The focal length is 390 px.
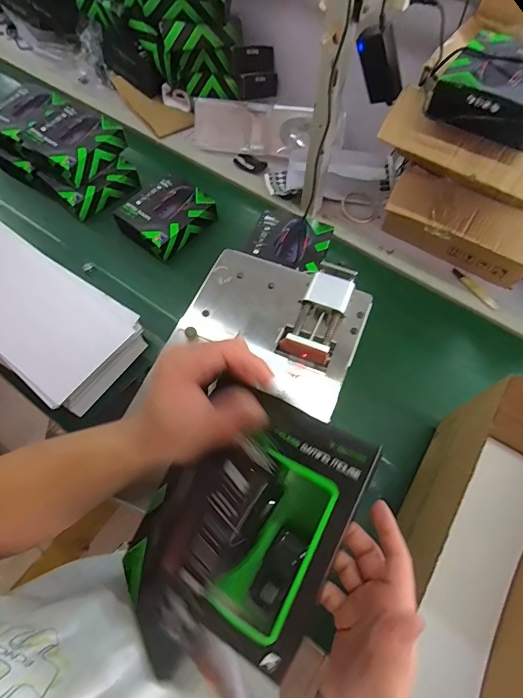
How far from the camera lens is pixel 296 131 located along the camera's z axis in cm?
99.9

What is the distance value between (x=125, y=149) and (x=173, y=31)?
0.924ft

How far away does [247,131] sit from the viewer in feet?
3.33

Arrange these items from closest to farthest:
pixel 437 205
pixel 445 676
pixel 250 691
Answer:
pixel 250 691
pixel 445 676
pixel 437 205

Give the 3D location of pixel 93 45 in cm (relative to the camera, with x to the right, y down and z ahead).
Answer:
(-50.2, -90.5, 115.9)

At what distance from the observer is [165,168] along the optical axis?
1045mm

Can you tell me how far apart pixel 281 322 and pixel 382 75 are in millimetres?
457

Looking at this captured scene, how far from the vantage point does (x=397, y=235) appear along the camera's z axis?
3.099ft

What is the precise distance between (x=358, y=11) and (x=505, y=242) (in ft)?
1.48

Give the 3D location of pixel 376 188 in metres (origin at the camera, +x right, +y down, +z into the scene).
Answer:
(0.290, -0.406, 0.984)

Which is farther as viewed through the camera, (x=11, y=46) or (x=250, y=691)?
(x=11, y=46)

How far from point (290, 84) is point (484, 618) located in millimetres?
1259

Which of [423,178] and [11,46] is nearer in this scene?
[423,178]

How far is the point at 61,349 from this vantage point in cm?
81.1

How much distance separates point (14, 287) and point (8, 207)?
304 millimetres

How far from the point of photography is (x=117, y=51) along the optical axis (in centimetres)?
107.7

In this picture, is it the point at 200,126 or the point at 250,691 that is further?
the point at 200,126

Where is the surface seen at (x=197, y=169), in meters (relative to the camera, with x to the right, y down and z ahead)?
(-0.173, -0.484, 1.051)

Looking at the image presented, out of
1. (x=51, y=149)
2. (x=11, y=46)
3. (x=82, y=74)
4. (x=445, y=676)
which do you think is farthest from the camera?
(x=11, y=46)

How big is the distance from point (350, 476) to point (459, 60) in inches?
24.76

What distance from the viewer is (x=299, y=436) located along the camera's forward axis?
32.4cm

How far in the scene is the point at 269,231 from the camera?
804 mm

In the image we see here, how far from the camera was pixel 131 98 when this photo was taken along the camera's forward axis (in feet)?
3.89
